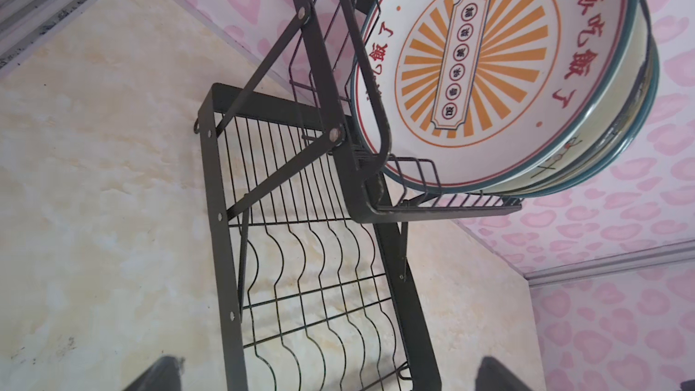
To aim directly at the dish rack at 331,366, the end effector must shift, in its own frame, down.
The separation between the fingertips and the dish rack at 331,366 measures 35.1 cm.
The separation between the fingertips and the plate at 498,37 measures 24.2 cm.
